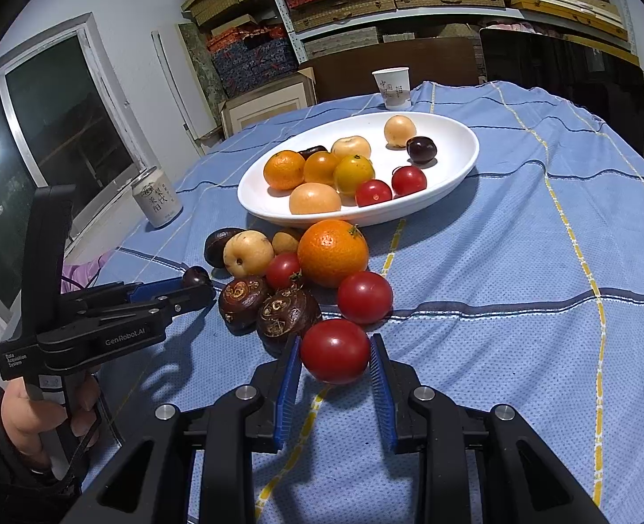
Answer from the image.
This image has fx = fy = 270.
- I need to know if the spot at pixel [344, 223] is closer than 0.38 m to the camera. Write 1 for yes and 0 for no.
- 1
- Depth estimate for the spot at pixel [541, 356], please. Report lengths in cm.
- ~10.0 cm
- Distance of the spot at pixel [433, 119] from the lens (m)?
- ~0.284 m
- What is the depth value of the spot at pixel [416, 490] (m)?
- ~0.079 m
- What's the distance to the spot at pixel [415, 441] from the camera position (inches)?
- ~2.3 in
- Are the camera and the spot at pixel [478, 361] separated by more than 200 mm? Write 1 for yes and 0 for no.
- 0
